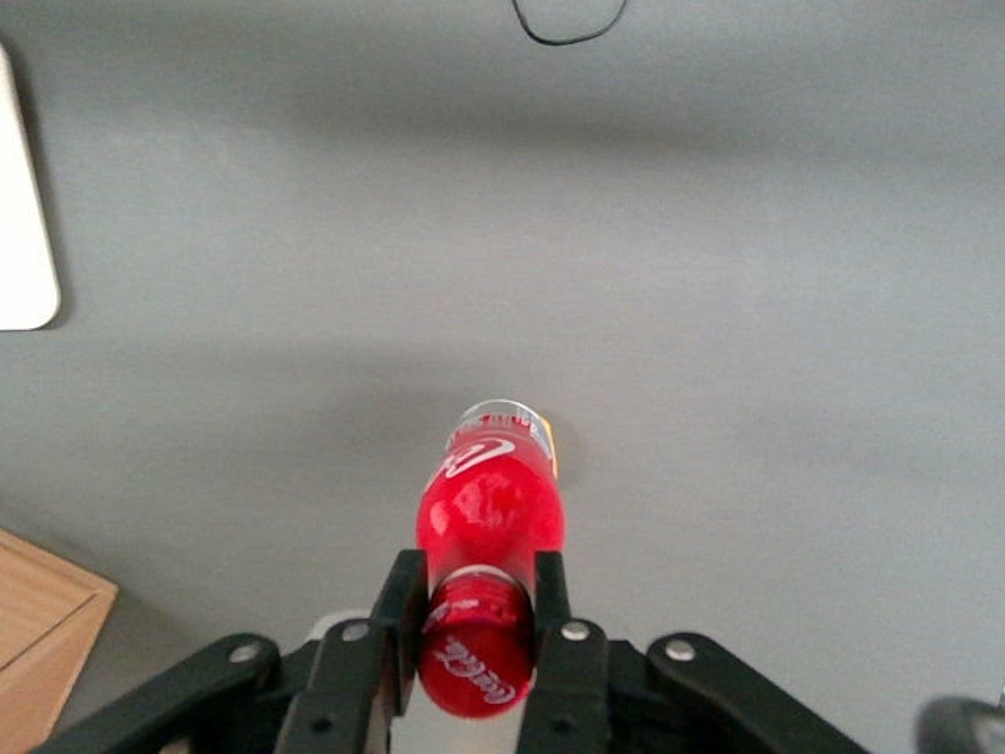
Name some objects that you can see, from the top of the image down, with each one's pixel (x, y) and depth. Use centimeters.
- white plastic board: [29, 285], 56.3 cm
- wooden box: [54, 611], 58.7 cm

